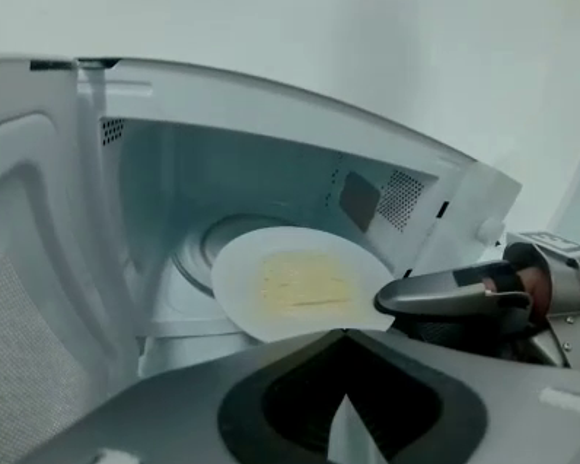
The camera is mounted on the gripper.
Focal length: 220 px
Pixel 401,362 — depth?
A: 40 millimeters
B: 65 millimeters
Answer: B
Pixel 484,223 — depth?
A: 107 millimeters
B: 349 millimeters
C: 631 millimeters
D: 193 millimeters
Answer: D
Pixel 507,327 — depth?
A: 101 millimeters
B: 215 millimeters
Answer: A
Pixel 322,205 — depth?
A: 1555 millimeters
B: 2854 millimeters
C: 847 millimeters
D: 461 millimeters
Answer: D
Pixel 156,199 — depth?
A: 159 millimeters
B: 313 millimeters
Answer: B
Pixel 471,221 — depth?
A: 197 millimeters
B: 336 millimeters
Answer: A
